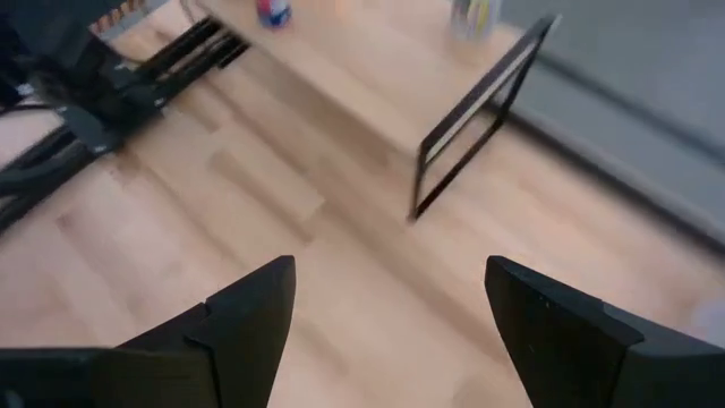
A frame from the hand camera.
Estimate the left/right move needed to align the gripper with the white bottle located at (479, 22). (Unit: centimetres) right: 11.3 centimetres
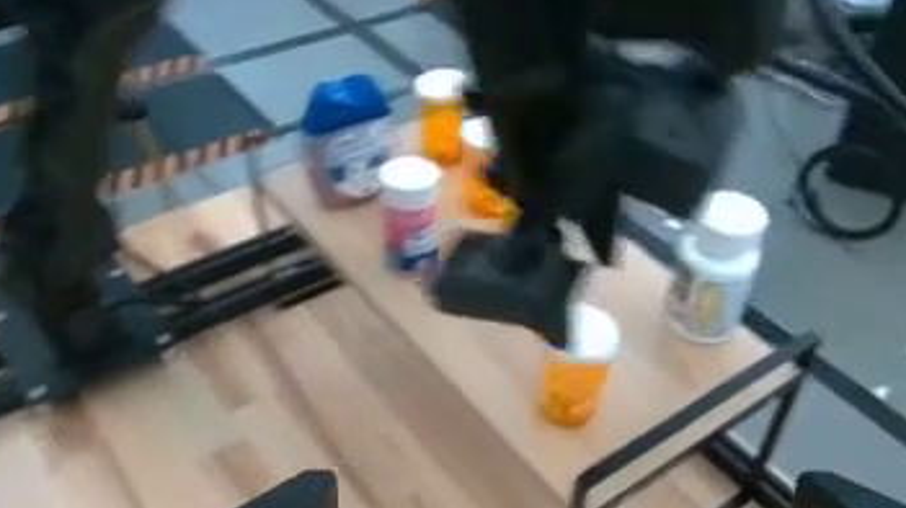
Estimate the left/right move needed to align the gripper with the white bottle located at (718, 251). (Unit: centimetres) right: 12.5 centimetres
